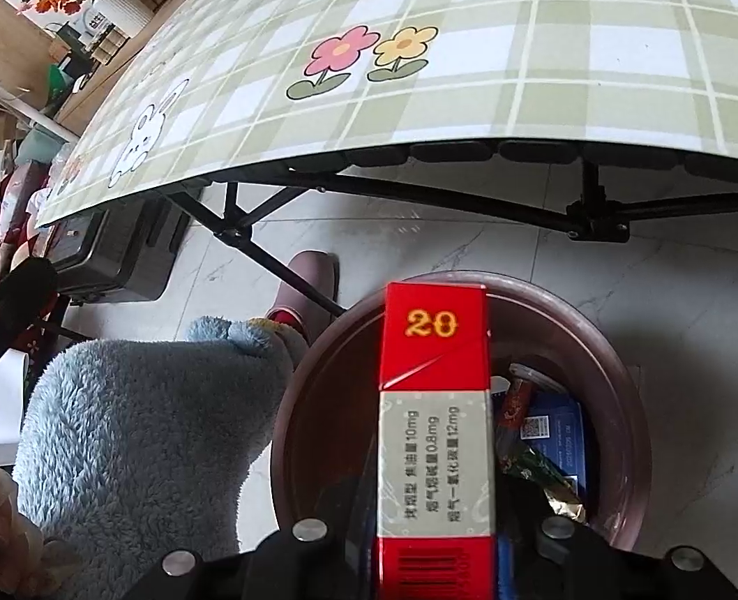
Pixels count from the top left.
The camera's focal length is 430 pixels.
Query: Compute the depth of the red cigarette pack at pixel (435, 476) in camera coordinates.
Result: 7.9 cm
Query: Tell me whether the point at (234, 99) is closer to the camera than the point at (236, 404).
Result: yep
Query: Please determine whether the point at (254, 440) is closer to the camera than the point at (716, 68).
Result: nope
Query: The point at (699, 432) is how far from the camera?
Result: 40.9 cm
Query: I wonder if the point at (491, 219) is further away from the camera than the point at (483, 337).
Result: yep
